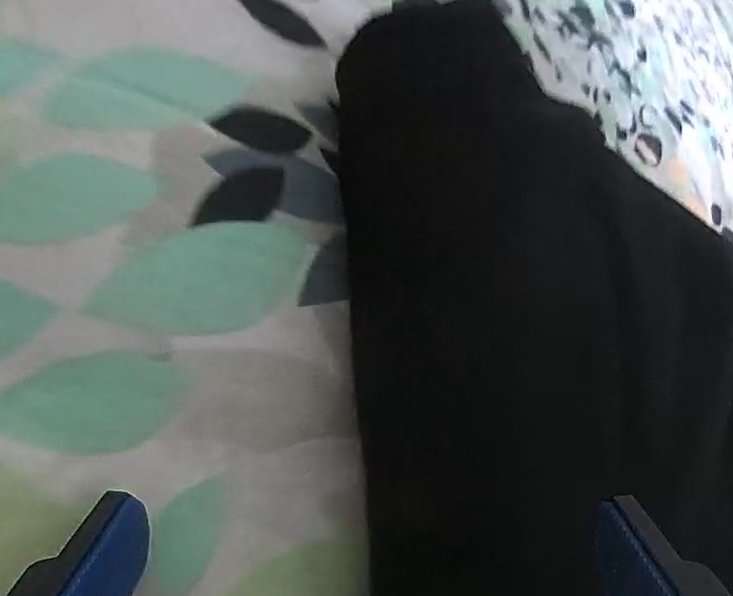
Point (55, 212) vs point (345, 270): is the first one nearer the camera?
Yes.
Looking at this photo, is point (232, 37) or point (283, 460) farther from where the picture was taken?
Point (232, 37), by depth.
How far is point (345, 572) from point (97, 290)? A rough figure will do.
Around 9 cm, point to point.
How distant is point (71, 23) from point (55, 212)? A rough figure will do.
roughly 6 cm
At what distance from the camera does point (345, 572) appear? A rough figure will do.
Looks like 13 cm.
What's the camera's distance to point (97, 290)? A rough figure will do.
About 12 cm from the camera.
